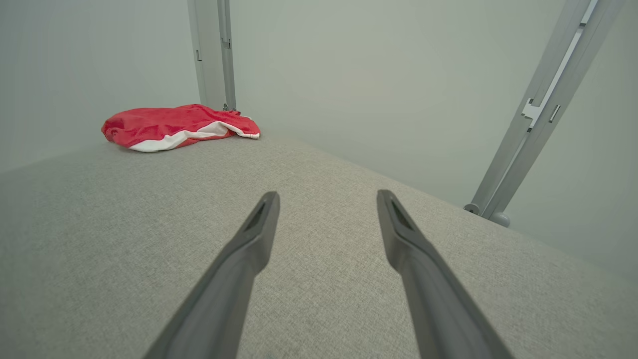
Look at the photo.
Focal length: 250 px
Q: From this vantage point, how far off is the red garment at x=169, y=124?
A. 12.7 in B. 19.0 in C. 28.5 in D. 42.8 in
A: B. 19.0 in
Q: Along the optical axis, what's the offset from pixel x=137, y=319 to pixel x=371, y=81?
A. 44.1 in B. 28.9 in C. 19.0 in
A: C. 19.0 in
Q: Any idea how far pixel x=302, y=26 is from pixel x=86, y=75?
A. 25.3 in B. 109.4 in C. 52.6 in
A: A. 25.3 in
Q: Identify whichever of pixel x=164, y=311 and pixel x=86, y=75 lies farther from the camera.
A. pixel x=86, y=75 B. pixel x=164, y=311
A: A. pixel x=86, y=75
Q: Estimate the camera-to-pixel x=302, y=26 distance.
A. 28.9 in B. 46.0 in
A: A. 28.9 in
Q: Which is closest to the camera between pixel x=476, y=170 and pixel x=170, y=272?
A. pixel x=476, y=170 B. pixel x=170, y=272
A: B. pixel x=170, y=272
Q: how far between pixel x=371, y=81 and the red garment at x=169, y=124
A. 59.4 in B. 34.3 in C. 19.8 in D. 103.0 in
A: C. 19.8 in
